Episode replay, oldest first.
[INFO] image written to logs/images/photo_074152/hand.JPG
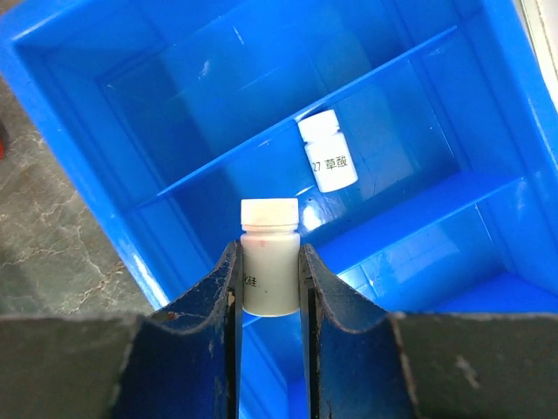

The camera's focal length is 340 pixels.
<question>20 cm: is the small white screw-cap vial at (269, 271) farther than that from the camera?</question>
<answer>No.</answer>
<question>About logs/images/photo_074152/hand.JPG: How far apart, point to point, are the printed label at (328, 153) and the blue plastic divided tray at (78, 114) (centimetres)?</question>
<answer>13.2</answer>
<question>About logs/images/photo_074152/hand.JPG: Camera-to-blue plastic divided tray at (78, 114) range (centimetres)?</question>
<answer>16.3</answer>
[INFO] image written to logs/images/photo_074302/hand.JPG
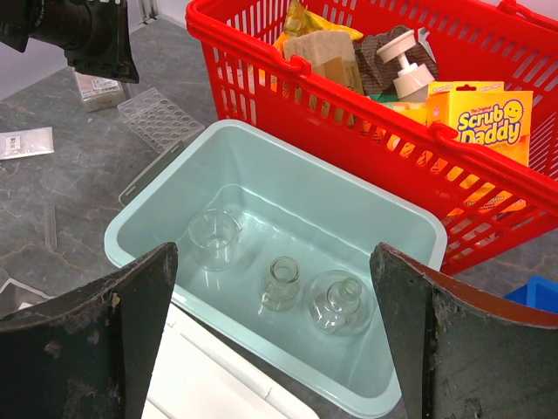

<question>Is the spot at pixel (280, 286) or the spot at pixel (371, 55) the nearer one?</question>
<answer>spot at pixel (280, 286)</answer>
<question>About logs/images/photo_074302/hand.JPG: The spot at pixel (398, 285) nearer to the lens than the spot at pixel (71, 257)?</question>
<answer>Yes.</answer>
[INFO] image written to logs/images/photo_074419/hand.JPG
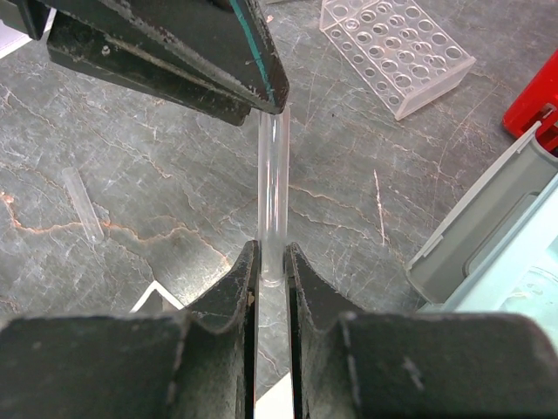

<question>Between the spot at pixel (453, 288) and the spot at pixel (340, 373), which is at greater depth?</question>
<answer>spot at pixel (453, 288)</answer>
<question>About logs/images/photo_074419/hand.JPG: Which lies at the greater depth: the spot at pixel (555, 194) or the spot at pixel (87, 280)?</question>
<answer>spot at pixel (87, 280)</answer>
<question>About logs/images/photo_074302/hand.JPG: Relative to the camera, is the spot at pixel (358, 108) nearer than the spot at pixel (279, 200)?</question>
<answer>Yes.</answer>
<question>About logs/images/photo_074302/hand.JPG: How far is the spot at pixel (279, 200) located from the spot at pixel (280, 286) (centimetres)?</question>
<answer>13.0</answer>
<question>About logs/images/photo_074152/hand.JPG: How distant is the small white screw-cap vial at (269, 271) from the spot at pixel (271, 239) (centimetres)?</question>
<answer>1.2</answer>
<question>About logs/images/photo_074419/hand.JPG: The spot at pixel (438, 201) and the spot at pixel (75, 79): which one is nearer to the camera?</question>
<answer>spot at pixel (438, 201)</answer>
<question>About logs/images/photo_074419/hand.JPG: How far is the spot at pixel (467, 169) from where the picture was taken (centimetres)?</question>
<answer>30.3</answer>
